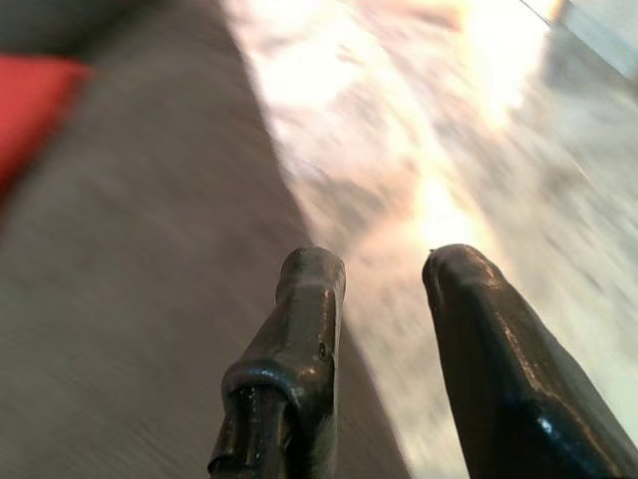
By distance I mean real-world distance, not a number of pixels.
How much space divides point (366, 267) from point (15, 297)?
68.7 centimetres

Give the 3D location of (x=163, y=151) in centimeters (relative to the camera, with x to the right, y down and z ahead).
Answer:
(-11.2, -6.1, 29.2)

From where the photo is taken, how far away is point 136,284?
0.221 metres

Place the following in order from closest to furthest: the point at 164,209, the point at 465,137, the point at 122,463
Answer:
the point at 122,463, the point at 164,209, the point at 465,137

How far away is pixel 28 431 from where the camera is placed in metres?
0.186

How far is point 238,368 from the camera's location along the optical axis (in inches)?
2.39

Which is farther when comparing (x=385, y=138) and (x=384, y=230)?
(x=385, y=138)

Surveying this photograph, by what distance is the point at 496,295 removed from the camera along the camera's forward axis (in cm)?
7.2

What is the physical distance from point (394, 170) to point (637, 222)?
0.542 meters

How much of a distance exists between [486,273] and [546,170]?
1.049 metres

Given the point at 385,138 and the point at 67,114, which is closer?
the point at 67,114

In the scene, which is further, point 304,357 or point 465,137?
point 465,137

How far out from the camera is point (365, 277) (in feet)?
2.791

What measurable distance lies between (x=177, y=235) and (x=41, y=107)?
0.205 metres

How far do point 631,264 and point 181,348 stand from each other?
0.952m

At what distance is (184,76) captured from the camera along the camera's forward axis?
1.185 feet

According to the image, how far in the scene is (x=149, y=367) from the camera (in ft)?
0.629

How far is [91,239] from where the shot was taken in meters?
0.247

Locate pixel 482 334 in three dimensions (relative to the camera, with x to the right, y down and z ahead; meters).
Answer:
(0.026, 0.016, 0.065)

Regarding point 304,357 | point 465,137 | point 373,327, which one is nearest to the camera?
point 304,357

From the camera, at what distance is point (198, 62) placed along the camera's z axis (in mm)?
379

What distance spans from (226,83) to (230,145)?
3.74 inches

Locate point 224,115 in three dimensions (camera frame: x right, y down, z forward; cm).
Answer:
(-7.8, -9.9, 33.3)
